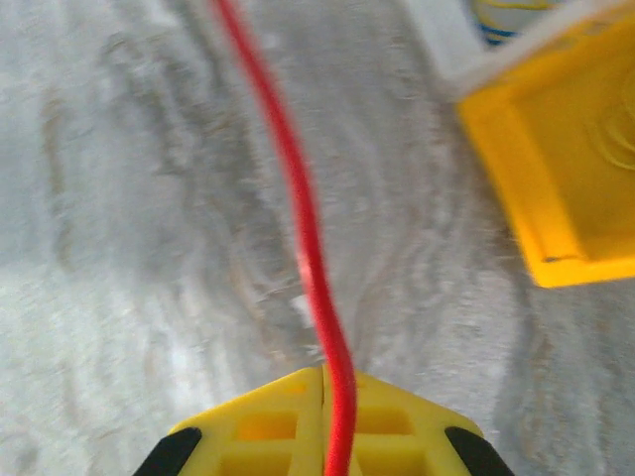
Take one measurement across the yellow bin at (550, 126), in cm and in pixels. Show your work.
True size ≈ 12.6 cm
Opposite edges: (546, 47), (546, 287)
Size in pixels = 287 - 47 = 240 px
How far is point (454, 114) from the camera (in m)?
0.254
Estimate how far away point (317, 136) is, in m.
0.257
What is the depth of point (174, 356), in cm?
25.6
